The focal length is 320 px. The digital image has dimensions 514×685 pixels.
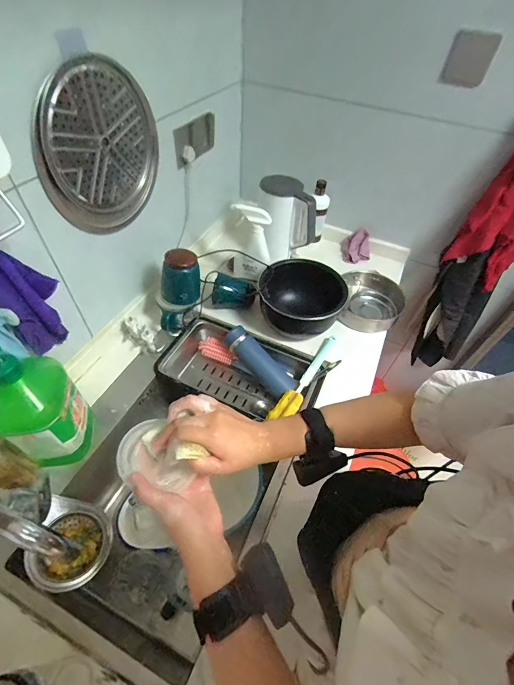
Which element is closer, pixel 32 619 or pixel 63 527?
pixel 32 619

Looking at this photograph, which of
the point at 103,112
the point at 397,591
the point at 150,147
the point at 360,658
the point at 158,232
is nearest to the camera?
the point at 360,658

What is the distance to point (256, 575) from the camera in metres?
0.338

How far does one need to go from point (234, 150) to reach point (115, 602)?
4.088 ft

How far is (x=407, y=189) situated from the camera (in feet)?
3.768

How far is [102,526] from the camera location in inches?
24.39

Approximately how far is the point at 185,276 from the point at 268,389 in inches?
13.51

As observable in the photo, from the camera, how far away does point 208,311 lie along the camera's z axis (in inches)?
36.31

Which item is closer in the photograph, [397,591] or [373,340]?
[397,591]

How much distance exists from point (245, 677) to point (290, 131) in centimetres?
134.2

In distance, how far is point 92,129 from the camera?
0.564 m

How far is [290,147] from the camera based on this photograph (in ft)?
3.925

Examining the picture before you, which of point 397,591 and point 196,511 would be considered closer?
point 397,591

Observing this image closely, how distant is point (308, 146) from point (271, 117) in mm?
160

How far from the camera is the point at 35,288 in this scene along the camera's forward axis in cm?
54.4

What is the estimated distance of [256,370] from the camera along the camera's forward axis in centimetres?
81.4

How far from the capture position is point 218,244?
1143mm

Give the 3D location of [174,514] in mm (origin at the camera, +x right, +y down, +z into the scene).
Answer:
(-89, 187, 351)

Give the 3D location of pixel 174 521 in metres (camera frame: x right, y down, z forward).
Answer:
(-0.089, 0.192, 0.348)

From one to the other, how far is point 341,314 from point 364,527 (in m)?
0.588

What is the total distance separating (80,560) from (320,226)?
1118 millimetres

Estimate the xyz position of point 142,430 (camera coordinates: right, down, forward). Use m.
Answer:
(-0.149, 0.114, 0.421)

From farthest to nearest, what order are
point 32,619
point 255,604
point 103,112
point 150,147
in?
point 150,147 > point 103,112 > point 32,619 > point 255,604
